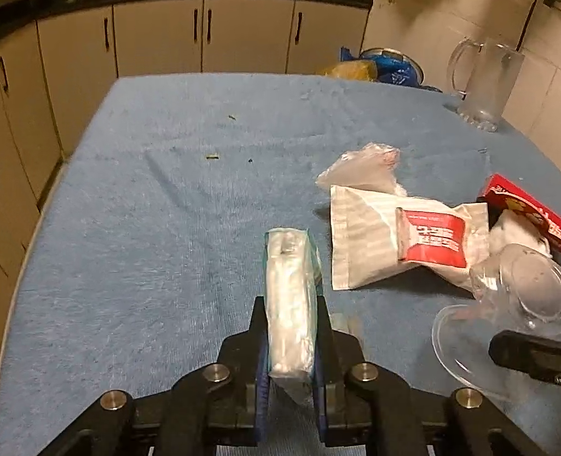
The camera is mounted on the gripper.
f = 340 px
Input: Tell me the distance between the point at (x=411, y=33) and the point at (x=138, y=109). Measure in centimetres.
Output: 103.3 centimetres
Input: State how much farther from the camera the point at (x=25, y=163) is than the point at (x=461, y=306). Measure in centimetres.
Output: 80.9 centimetres
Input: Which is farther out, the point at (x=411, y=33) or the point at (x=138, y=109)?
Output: the point at (x=411, y=33)
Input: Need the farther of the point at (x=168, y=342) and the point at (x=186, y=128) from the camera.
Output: the point at (x=186, y=128)
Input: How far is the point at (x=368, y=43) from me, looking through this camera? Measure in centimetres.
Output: 127.9 centimetres
